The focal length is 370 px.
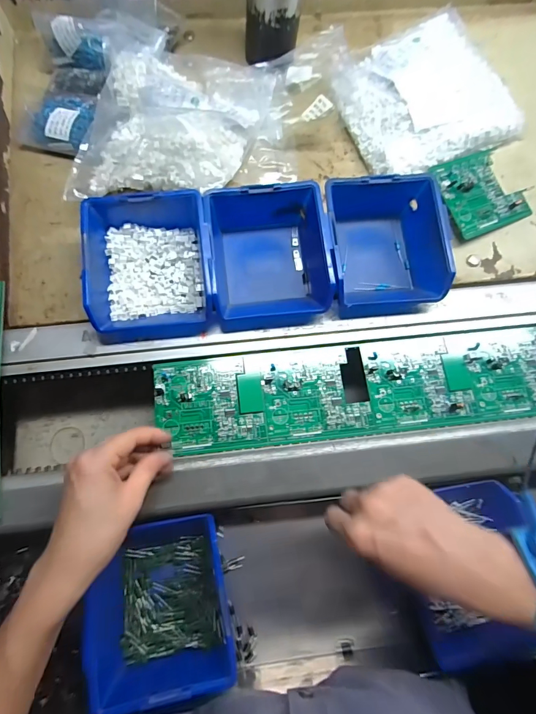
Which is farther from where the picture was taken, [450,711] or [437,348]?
[437,348]

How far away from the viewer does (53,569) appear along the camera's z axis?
253mm

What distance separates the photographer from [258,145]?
0.434 metres

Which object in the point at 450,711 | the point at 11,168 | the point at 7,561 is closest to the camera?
the point at 450,711

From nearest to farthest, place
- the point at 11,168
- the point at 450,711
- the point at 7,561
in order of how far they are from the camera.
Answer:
1. the point at 450,711
2. the point at 7,561
3. the point at 11,168

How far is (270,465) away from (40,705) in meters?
0.284

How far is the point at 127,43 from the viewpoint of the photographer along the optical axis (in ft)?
1.368

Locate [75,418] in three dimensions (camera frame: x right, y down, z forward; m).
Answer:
(-0.248, 0.078, 0.472)

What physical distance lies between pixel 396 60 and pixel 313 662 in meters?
0.658

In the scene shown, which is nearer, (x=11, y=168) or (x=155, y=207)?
(x=155, y=207)

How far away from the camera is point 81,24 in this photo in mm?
412

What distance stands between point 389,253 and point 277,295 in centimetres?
14.1

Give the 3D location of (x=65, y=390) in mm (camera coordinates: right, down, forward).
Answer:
(-256, 42, 465)

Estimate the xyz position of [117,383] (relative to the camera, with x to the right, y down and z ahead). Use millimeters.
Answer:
(-189, 33, 462)

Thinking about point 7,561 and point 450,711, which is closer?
point 450,711

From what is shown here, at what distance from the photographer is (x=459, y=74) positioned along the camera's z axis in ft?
1.460

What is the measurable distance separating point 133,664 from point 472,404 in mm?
408

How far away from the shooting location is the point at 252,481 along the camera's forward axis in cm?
34.9

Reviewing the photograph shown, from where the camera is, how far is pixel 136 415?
18.43 inches

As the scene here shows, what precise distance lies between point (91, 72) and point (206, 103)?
0.471 feet

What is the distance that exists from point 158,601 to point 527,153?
0.672 m

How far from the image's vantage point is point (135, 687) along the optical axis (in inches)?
12.83

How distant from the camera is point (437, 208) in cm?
38.5
